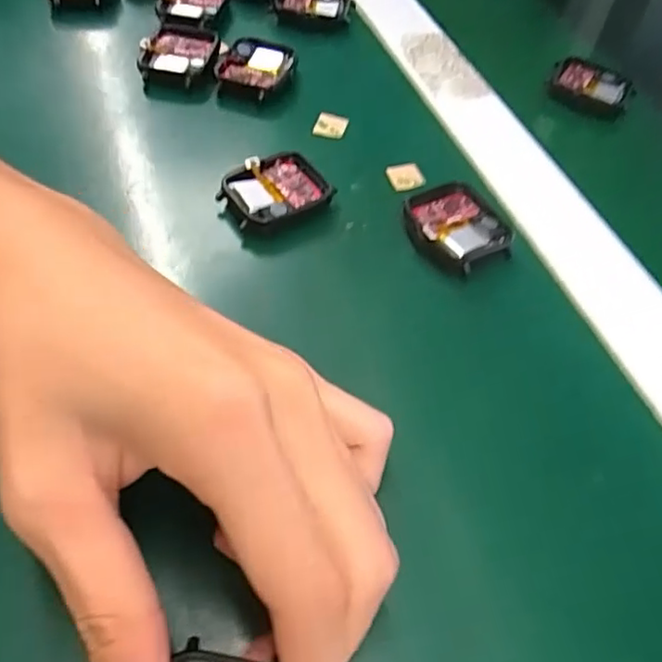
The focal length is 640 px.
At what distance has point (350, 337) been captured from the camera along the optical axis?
281 mm

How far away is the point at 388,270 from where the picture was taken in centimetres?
28.2

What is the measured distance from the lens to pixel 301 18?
1.233ft

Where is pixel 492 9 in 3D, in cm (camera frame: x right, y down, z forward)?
(42.7, -84.9, 167.8)

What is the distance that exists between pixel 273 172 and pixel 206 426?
0.17 meters

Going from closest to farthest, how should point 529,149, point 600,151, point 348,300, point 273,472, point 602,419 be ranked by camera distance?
point 273,472
point 602,419
point 348,300
point 529,149
point 600,151

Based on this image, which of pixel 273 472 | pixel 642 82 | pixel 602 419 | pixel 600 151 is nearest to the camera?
pixel 273 472

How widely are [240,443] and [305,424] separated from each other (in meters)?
0.02

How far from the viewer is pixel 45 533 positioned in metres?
0.15

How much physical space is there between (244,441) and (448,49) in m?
0.32

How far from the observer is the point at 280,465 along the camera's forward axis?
144 mm

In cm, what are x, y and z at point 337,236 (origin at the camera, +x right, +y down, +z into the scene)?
(0.3, -4.2, 28.5)

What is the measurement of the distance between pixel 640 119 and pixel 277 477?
1168 millimetres

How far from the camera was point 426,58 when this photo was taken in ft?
1.22

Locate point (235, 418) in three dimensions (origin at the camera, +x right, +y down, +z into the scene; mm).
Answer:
(-22, 20, 144)

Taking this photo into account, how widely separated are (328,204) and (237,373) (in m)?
0.16

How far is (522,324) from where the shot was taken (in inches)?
10.39

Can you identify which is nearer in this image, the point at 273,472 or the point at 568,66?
the point at 273,472

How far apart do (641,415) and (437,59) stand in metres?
0.24

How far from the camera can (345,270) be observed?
0.932 ft

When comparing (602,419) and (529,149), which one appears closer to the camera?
(602,419)

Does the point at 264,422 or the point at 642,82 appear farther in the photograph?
the point at 642,82

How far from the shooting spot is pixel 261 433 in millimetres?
144
